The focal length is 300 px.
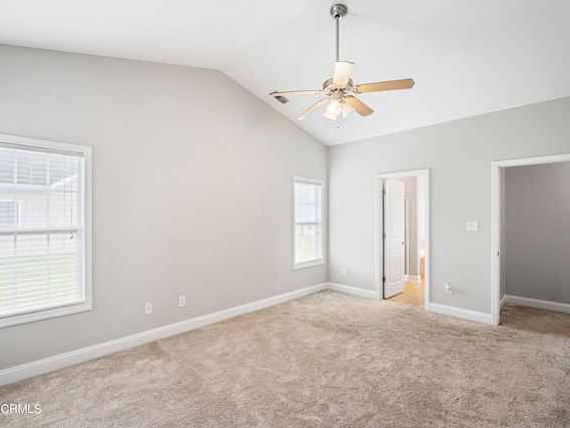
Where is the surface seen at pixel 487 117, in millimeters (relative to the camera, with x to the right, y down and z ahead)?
(2649, -1261, 4075)

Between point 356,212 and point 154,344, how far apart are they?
3.74m

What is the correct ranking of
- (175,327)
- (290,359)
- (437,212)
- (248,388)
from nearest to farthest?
(248,388)
(290,359)
(175,327)
(437,212)

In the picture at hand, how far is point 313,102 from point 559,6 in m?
2.61

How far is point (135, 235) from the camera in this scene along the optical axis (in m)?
3.27

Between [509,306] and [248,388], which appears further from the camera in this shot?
[509,306]

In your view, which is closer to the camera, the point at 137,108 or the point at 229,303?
the point at 137,108

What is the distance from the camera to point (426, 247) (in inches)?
181

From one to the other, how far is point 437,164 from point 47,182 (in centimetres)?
479

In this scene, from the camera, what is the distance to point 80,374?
8.79 ft

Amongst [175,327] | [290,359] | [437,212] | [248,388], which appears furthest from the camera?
[437,212]

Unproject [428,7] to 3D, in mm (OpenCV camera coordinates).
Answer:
(1243, -1797, 2685)

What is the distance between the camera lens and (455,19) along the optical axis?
278cm

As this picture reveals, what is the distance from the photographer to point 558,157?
11.8 ft

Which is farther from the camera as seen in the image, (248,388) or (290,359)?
(290,359)

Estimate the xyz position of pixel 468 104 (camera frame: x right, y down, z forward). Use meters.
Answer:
(2.34, -1.40, 3.97)

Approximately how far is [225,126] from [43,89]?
79.9 inches

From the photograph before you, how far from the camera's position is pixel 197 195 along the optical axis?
3.83 meters

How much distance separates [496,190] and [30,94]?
525 cm

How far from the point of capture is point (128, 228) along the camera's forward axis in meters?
3.22

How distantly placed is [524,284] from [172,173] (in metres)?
5.61

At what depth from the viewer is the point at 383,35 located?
10.1ft

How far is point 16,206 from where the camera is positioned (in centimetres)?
256
